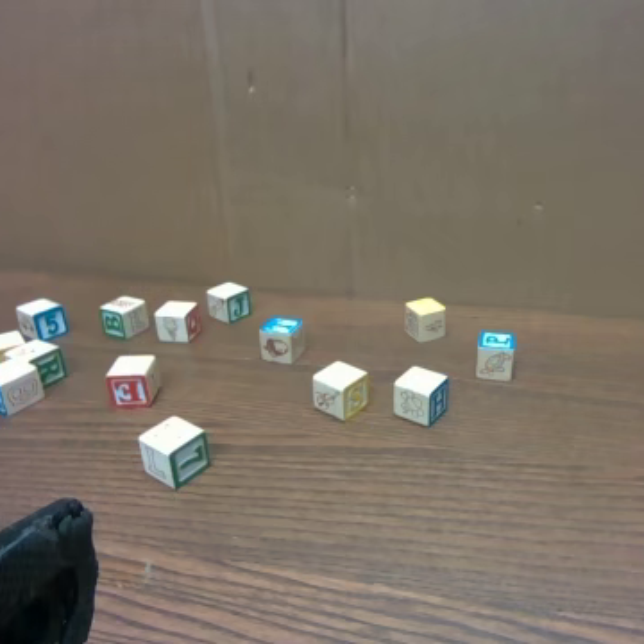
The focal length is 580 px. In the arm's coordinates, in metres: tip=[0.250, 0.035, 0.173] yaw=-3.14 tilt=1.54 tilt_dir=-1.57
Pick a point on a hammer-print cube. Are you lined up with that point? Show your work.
Hammer-print cube: pixel (135, 374)
Going straight down, the gripper lands: below the image
Offset right in the image ≈ -0.202 m
Offset up in the image ≈ 0.307 m
Image right, in the arm's axes = (cos(yaw), sin(yaw)) = (cos(-3.14), sin(-3.14)) = (-1.000, -0.002)
Image up, in the arm's axes = (-sin(yaw), cos(yaw)) = (0.002, -1.000)
Move = offset right × image right + offset up × image up = -0.202 × (-1.000, -0.002) + 0.307 × (0.002, -1.000) = (0.203, -0.307) m
Target = tip + move = (0.250, 0.035) + (0.203, -0.307) = (0.453, -0.272) m
Length of the move = √(0.203² + (-0.307)²) = 0.368 m
Lined up (within 0.02 m)? 0.368 ≥ 0.02, so no
